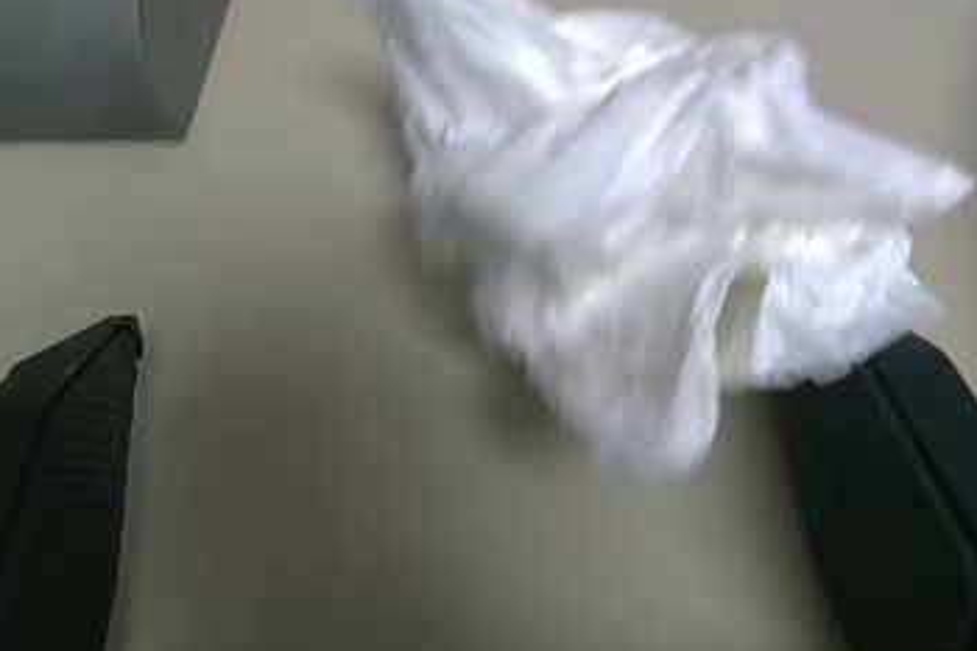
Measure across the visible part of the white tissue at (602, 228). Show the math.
Actual span: about 6.0 cm
Endpoints: (415, 184), (939, 309)
Apparent span = sqrt((939 - 415)^2 + (309 - 184)^2) = 539 px
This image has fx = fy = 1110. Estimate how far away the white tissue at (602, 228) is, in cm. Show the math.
Depth = focal length * actual span / apparent span = 1110 * 6.0 / 539 = 12.4 cm
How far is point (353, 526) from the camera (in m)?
0.124
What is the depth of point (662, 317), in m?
0.113
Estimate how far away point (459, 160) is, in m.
0.132
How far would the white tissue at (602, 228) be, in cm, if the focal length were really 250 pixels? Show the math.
Depth = focal length * actual span / apparent span = 250 * 6.0 / 539 = 2.8 cm
